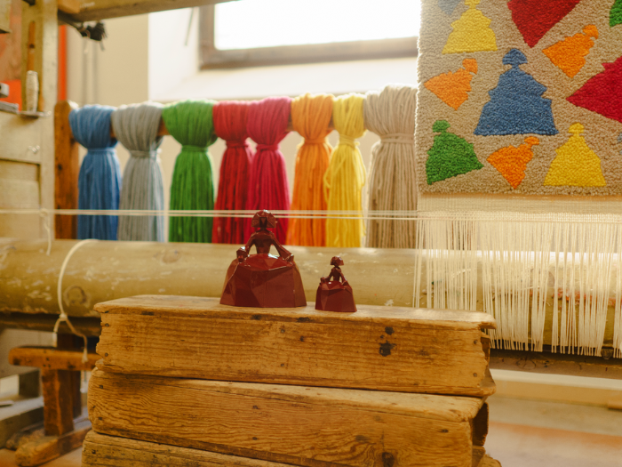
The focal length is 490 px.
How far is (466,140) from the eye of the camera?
88 centimetres

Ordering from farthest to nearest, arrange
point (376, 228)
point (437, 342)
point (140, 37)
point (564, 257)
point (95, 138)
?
1. point (140, 37)
2. point (95, 138)
3. point (376, 228)
4. point (564, 257)
5. point (437, 342)

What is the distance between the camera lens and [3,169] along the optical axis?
1.26 meters

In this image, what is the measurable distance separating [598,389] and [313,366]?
4.00ft

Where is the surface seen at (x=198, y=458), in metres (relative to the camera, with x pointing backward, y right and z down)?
(-0.72, -0.16, 0.33)

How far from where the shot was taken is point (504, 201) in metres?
0.88

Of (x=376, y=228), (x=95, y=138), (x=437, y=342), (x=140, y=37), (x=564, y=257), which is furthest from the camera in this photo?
(x=140, y=37)

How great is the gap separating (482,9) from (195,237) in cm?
81

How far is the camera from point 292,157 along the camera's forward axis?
1.81 m

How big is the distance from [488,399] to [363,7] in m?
1.48

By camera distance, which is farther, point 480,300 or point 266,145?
point 266,145

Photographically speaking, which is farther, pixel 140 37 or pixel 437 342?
pixel 140 37

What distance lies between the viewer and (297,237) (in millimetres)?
1153

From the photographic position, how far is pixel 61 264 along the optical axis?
1.12 meters

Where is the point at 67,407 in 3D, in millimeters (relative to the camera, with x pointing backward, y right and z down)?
(-1234, -610, 435)

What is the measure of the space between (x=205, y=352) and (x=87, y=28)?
1127 mm

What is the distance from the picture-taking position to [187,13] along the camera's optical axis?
6.68 feet

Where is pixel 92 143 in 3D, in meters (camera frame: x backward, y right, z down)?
(-1.32, -0.58, -0.24)

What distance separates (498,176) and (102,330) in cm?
71

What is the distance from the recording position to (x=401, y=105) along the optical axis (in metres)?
1.06

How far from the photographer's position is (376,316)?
0.69 meters

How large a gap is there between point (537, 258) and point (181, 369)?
0.61 metres
